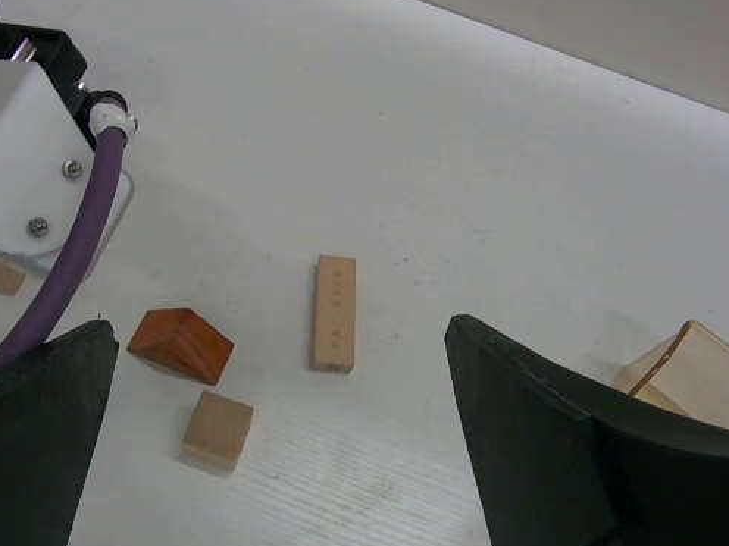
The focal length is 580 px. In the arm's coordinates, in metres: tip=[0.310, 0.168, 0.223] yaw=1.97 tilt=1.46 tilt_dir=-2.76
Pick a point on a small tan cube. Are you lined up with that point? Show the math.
Small tan cube: at (218, 429)
Where the gripper would land if lowered straight down: (251, 494)
Offset right in the picture ≈ -0.019 m
Offset up in the picture ≈ 0.027 m
Picture right, in the arm's axes = (cos(yaw), sin(yaw)) = (cos(1.97), sin(1.97)) = (-0.389, 0.921)
Picture up, in the arm's axes = (-sin(yaw), cos(yaw)) = (-0.921, -0.389)
Move = offset right · picture right + offset up · picture up = -0.019 · (-0.389, 0.921) + 0.027 · (-0.921, -0.389) = (-0.017, -0.028) m
Goal = tip + move = (0.310, 0.168) + (-0.017, -0.028) = (0.293, 0.140) m
Length of the move = √((-0.017)² + (-0.028)²) = 0.033 m
Lined up (within 0.02 m)? 0.033 ≥ 0.02, so no
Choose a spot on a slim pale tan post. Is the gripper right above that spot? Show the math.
Slim pale tan post: at (334, 313)
Where the gripper would land if lowered straight down: (251, 494)
Offset right in the picture ≈ 0.047 m
Offset up in the picture ≈ 0.105 m
Picture right, in the arm's axes = (cos(yaw), sin(yaw)) = (cos(1.97), sin(1.97)) = (-0.389, 0.921)
Picture up, in the arm's axes = (-sin(yaw), cos(yaw)) = (-0.921, -0.389)
Move = offset right · picture right + offset up · picture up = 0.047 · (-0.389, 0.921) + 0.105 · (-0.921, -0.389) = (-0.115, 0.002) m
Goal = tip + move = (0.310, 0.168) + (-0.115, 0.002) = (0.195, 0.170) m
Length of the move = √((-0.115)² + 0.002²) = 0.115 m
Lined up (within 0.02 m)? 0.115 ≥ 0.02, so no
